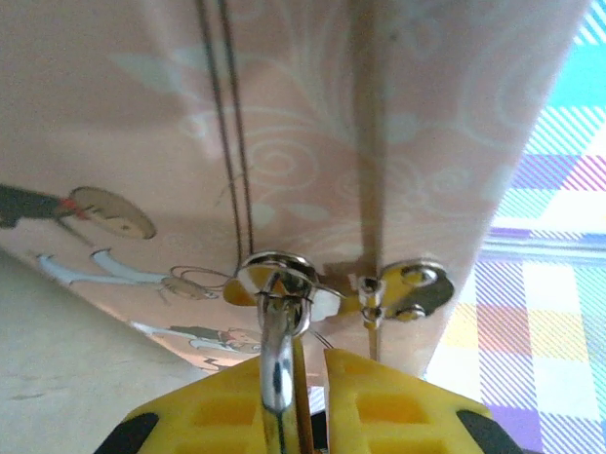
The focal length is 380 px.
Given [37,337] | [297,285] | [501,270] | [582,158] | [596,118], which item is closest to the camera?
[297,285]

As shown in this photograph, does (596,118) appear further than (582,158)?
No

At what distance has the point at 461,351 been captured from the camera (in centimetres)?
70.1

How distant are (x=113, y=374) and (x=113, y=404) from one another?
10 mm

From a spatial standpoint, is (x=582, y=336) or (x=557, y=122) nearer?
(x=557, y=122)

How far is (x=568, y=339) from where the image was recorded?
67.7 centimetres

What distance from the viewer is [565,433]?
1.999 ft

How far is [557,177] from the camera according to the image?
574 mm

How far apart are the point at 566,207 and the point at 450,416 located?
70.6 cm

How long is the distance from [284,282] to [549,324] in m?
0.795

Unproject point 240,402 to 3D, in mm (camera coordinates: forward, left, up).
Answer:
(68, 11, -31)

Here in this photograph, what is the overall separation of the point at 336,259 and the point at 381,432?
0.090 ft

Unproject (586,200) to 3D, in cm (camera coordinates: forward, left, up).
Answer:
(60.8, -45.3, 4.3)

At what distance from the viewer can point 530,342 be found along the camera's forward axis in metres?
0.687

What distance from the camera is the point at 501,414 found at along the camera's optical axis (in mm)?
638

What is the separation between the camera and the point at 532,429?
62.0 cm

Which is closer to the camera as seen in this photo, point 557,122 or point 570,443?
point 557,122

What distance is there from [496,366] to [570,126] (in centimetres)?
42.4

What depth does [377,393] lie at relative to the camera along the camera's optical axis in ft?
0.229

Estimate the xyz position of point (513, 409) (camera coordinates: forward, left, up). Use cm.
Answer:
(63.8, -35.4, -30.8)

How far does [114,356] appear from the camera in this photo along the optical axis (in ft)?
0.410

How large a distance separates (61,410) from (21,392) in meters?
0.016

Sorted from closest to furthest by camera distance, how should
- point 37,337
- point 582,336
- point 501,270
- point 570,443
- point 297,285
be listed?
point 297,285
point 37,337
point 570,443
point 582,336
point 501,270
